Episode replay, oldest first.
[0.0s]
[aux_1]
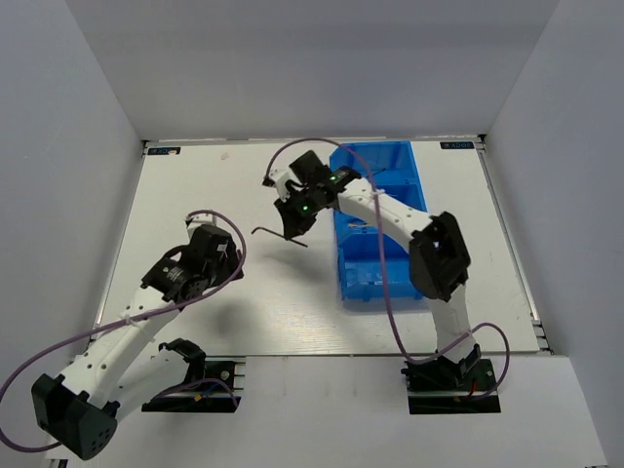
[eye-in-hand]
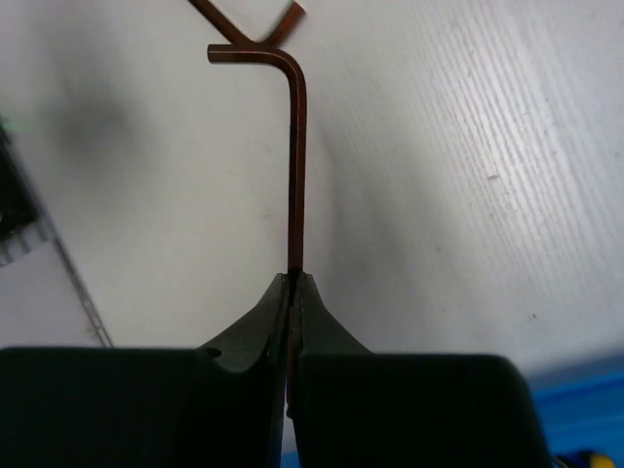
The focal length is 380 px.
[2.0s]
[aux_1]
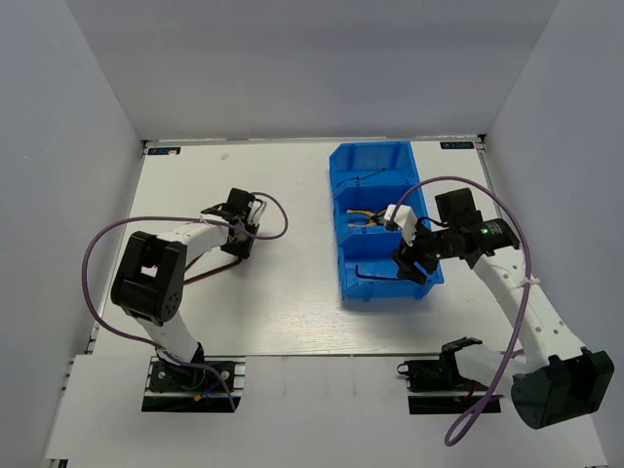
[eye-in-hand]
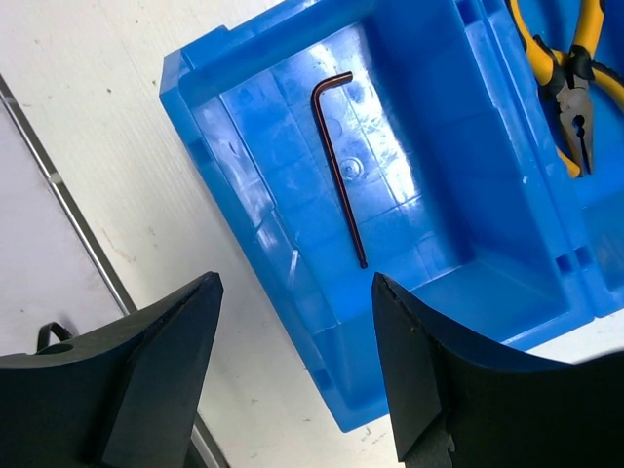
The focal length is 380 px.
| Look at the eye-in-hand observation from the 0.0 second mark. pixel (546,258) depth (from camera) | 22 cm. |
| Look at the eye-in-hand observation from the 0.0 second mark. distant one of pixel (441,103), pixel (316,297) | Pixel (441,103). |
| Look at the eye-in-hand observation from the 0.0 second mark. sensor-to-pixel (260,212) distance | 28 cm. |
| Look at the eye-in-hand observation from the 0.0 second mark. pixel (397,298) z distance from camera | 26 cm. |
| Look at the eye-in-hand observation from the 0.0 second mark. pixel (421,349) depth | 26 cm. |
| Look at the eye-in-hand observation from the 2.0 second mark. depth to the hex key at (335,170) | 29 cm. |
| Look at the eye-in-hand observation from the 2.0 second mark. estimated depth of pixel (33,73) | 28 cm. |
